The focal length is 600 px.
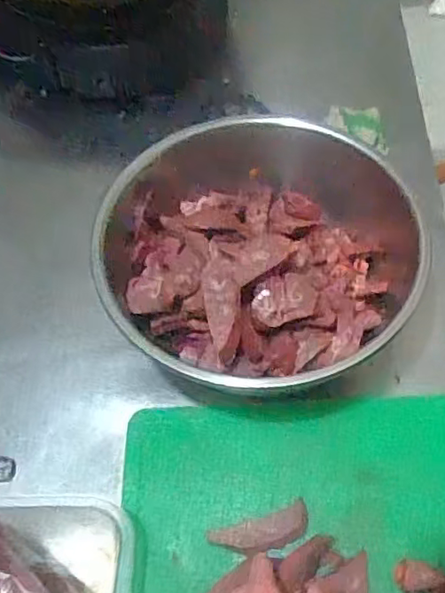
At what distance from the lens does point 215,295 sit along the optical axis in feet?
1.87

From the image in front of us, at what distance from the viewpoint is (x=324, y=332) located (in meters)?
0.59

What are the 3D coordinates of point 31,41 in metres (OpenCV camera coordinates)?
(-0.214, -0.290, 0.770)

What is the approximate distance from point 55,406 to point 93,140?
15.16 inches

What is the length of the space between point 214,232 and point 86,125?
0.994ft

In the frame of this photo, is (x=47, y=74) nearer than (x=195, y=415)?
No

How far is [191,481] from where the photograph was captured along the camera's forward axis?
53.1 cm

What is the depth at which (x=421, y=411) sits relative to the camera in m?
0.55

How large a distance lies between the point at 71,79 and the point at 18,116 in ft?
0.29

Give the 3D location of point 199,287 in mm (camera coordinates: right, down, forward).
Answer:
(-20, -6, 593)

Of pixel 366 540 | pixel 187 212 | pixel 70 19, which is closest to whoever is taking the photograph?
pixel 366 540

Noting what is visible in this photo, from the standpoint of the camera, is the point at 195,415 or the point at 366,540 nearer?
the point at 366,540

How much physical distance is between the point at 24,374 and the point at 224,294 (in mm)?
222

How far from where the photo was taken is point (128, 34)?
752mm

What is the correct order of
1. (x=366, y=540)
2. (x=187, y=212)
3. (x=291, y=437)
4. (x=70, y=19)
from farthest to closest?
(x=70, y=19)
(x=187, y=212)
(x=291, y=437)
(x=366, y=540)

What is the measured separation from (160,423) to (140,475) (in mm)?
51

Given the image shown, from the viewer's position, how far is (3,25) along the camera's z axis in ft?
2.52

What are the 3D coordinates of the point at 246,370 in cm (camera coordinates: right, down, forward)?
(2.4, 7.2, 56.9)

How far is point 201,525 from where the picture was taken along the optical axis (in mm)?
514

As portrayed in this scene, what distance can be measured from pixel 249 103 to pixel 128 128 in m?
0.16

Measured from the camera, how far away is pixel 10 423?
601 millimetres

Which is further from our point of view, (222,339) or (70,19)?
(70,19)

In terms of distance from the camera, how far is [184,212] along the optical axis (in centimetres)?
63.8
